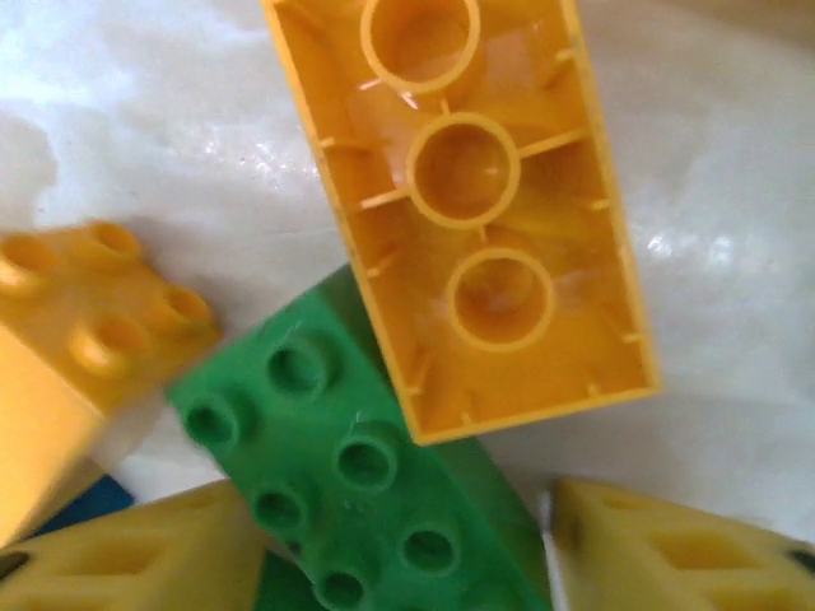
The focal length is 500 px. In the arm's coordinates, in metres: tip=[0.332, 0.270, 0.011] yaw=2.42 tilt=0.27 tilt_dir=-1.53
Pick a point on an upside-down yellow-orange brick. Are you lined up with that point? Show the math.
Upside-down yellow-orange brick: pixel (465, 191)
Spot straight below the gripper: (411, 500)
Error right in the picture ≈ 0.009 m
Error up in the picture ≈ 0.056 m
Picture right, in the arm's axes = (cos(yaw), sin(yaw)) = (cos(2.42), sin(2.42)) = (-0.751, 0.661)
Picture up, in the arm's axes = (-sin(yaw), cos(yaw)) = (-0.661, -0.751)
Move = error right × picture right + error up × picture up = 0.009 × (-0.751, 0.661) + 0.056 × (-0.661, -0.751) = (-0.044, -0.036) m
Target = tip + move = (0.332, 0.270) + (-0.044, -0.036) = (0.288, 0.234) m
Distance to move = √((-0.044)² + (-0.036)²) = 0.057 m
Lined up (within 0.02 m)? 0.057 ≥ 0.02, so no
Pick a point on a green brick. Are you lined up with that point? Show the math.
Green brick: pixel (345, 465)
Spot straight below the gripper: (411, 500)
Error right in the picture ≈ -0.006 m
Error up in the picture ≈ 0.020 m
Picture right, in the arm's axes = (cos(yaw), sin(yaw)) = (cos(2.42), sin(2.42)) = (-0.751, 0.661)
Picture up, in the arm's axes = (-sin(yaw), cos(yaw)) = (-0.661, -0.751)
Move = error right × picture right + error up × picture up = -0.006 × (-0.751, 0.661) + 0.020 × (-0.661, -0.751) = (-0.009, -0.019) m
Target = tip + move = (0.332, 0.270) + (-0.009, -0.019) = (0.323, 0.251) m
Distance to move = √((-0.009)² + (-0.019)²) = 0.021 m
Lined up (within 0.02 m)? 0.021 ≥ 0.02, so no
